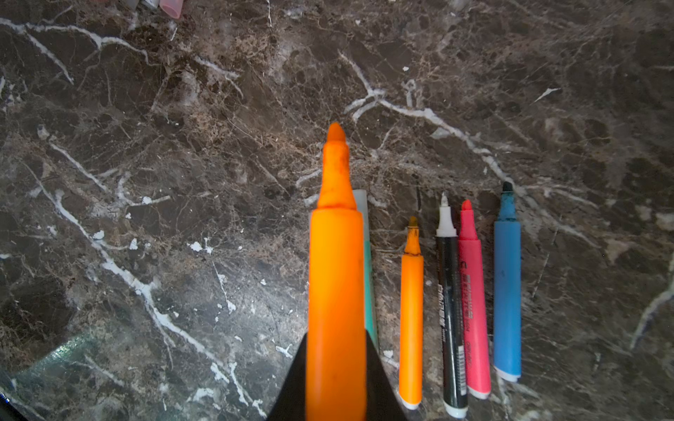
How much greater is the camera distance to the spot at pixel (x=105, y=97) than to the orange pen located at (x=336, y=273) in mm? Roughly is fine. Digits only.
Answer:
163
How far is the spot at pixel (x=253, y=55) from where the picture was taken in mm? Roughly is fine. Digits only.
Answer:
205
what depth is the spot at pixel (x=120, y=379) at
Measure in mm. Roughly is fine. Digits only.
Answer:
210
Between the spot at pixel (x=498, y=24) and the spot at pixel (x=119, y=309), how much farther out is the latter in mm? Roughly is fine. Digits only.
Answer:
36
Kindly provide the distance between the orange pen located at (x=336, y=273) and the spot at pixel (x=498, y=24). Measure in mm. Roughly is fine. Digits only.
Answer:
223
the depth at the spot at pixel (x=597, y=29) in mm? Roughly is fine. Digits only.
Answer:
167
Q: distance between the spot at pixel (x=597, y=29) and the spot at pixel (x=305, y=218) in mm? Roughly is fine. Digits only.
Answer:
247
Let me know whether the spot at pixel (x=305, y=218) is farther from the camera than 300 mm. (Y/N)
Answer:
N
